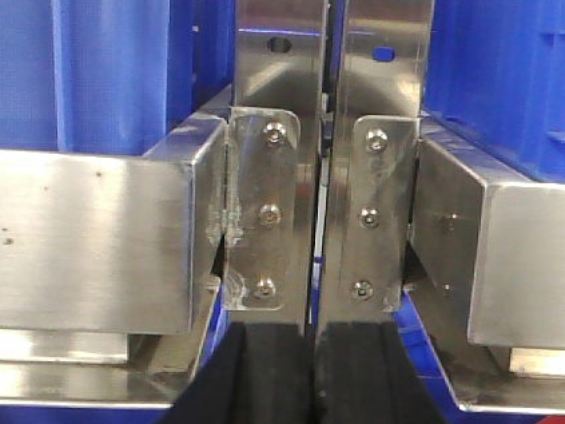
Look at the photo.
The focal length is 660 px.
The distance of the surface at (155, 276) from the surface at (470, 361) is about 15.3 cm.
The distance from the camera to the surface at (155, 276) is 25.4 cm.
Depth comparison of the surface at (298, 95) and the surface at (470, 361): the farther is the surface at (298, 95).
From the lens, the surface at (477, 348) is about 31.4 cm away.
